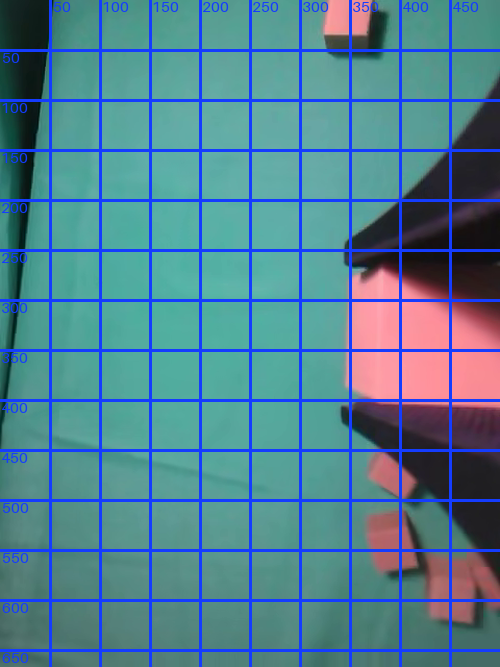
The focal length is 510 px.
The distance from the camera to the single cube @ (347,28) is 13.5 inches.
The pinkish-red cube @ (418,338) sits 4.1 inches from the camera.
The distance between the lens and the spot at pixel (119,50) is 16.3 inches.
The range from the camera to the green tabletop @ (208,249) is 16.1 inches.
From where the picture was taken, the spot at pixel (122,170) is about 16.6 inches away.
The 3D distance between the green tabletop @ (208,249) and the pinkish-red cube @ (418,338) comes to 12.5 inches.
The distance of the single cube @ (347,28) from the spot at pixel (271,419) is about 11.1 inches.
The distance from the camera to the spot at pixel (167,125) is 16.1 inches.
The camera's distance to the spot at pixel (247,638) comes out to 17.2 inches.
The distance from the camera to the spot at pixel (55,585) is 19.1 inches.
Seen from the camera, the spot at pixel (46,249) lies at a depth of 17.6 inches.
